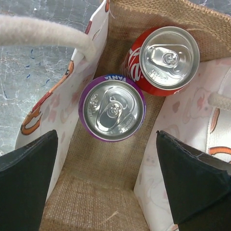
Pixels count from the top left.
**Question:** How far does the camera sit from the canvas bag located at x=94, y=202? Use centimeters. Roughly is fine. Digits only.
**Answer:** 21

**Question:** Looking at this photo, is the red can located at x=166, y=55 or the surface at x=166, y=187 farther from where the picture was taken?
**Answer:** red can located at x=166, y=55

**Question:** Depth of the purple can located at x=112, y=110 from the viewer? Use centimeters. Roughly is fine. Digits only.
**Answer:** 17

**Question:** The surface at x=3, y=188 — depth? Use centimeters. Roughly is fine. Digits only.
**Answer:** 7

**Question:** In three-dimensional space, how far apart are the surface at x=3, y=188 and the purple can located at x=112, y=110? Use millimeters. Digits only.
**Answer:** 109

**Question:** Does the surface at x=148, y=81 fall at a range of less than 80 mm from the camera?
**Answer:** nope

